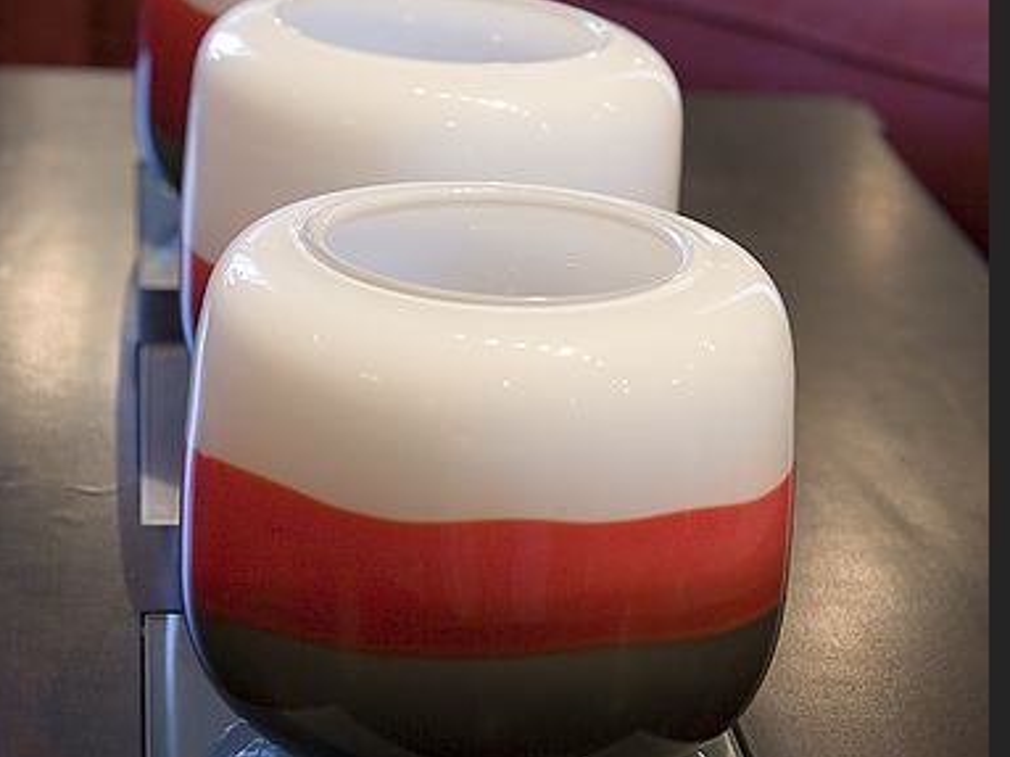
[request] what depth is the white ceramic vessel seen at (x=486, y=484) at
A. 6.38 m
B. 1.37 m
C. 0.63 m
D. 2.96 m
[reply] B. 1.37 m
